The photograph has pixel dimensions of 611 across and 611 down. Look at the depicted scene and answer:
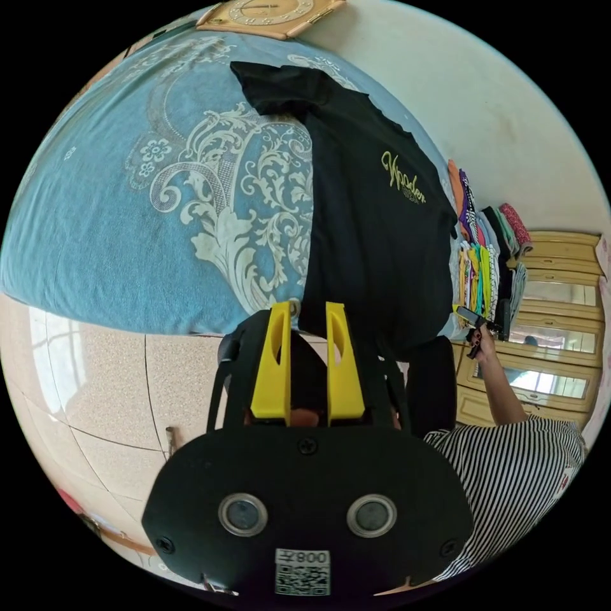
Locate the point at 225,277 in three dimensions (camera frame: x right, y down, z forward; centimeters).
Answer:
(-9.5, -3.9, 19.4)

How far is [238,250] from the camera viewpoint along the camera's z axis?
0.662 ft

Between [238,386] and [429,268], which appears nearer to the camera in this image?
[238,386]

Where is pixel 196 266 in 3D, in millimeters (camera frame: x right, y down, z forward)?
(-125, -50, 178)

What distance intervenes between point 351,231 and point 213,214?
0.225 meters

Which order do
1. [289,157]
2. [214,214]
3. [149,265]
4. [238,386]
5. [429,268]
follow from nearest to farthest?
[238,386] < [149,265] < [214,214] < [289,157] < [429,268]

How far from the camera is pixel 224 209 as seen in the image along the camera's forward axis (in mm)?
191

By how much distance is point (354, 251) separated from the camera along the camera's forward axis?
300 mm

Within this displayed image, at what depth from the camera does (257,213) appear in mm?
213

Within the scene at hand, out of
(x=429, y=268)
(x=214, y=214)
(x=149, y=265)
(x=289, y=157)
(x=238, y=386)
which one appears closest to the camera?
(x=238, y=386)

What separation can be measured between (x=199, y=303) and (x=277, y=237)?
5.21 inches

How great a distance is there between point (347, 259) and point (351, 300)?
6.8 cm

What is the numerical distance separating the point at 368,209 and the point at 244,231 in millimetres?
262

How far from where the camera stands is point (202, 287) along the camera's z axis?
18.2cm

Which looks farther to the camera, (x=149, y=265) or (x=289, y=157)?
(x=289, y=157)

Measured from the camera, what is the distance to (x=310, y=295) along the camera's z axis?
0.252 metres

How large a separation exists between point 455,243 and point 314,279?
2.906ft

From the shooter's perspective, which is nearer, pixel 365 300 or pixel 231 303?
pixel 231 303

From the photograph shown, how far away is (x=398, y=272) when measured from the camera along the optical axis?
0.386 metres

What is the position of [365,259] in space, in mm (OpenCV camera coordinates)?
(111, -96, 322)

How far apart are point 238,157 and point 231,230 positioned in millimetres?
120

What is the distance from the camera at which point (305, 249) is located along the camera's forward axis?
25.2 cm

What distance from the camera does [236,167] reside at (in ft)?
0.622
